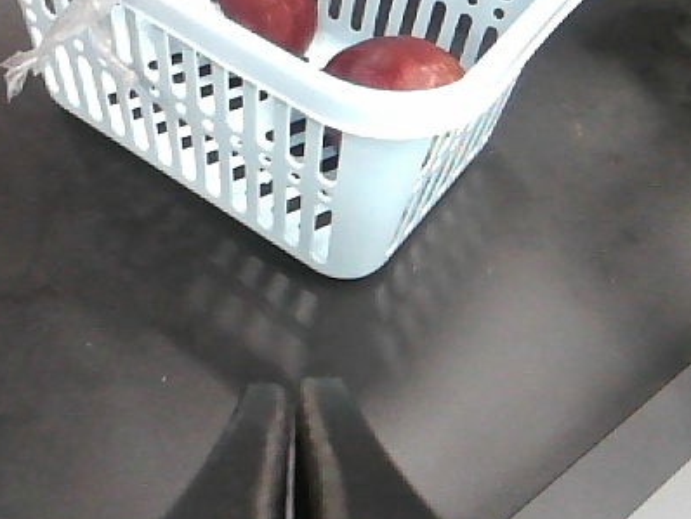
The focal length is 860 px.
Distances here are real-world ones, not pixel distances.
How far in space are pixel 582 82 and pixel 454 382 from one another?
0.766 feet

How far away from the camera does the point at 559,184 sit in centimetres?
49.3

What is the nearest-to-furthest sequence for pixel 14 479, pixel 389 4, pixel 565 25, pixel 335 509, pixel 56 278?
pixel 335 509 → pixel 14 479 → pixel 56 278 → pixel 389 4 → pixel 565 25

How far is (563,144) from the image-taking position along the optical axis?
51.2 cm

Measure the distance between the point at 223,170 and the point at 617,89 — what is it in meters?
0.27

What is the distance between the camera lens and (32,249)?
427 millimetres

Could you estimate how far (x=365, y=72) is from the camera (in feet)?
1.43

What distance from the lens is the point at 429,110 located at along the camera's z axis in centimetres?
31.1

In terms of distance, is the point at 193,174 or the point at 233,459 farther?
the point at 193,174

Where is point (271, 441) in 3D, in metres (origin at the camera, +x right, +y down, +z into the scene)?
(-0.008, 0.021, 0.097)

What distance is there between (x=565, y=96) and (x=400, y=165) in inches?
8.98

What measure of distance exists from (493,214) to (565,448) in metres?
0.13

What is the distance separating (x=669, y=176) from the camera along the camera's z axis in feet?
1.66

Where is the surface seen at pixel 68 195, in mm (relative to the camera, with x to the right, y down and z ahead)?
(-147, -33, 449)

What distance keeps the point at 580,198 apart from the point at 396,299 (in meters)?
0.13

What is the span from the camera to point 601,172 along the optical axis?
50.2cm

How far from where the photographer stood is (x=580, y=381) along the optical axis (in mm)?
422

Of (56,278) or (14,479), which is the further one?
(56,278)

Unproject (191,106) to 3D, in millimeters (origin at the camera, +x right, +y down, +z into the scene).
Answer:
(-70, -69, 384)

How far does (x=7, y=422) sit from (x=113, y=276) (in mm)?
86

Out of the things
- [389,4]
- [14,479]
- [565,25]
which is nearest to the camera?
[14,479]

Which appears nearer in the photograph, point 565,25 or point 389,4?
point 389,4

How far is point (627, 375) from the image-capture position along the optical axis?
42.6 centimetres
